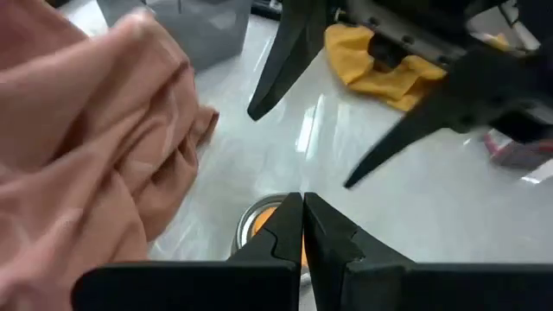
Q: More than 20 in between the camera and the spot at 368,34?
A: Nope
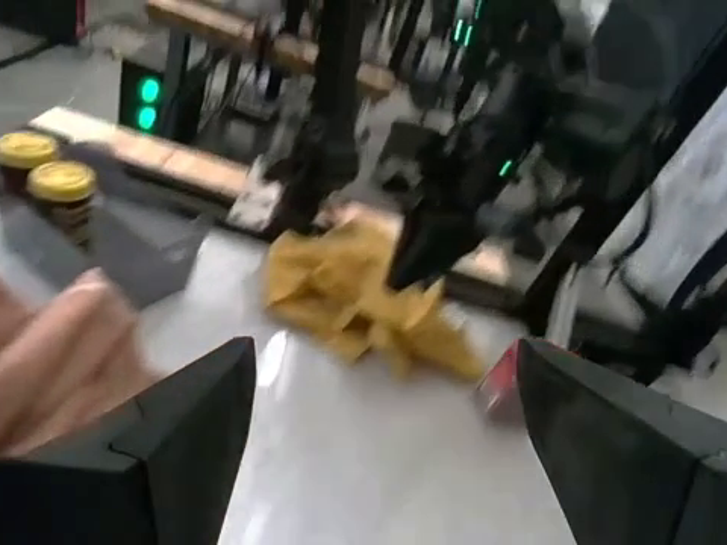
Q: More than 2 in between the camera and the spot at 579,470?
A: Yep
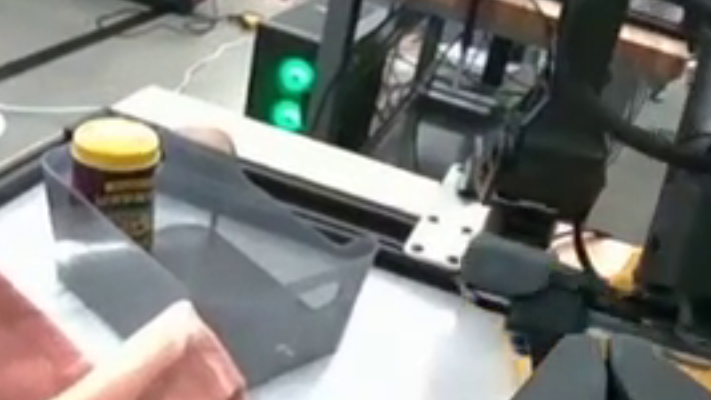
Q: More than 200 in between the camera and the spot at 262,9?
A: Nope
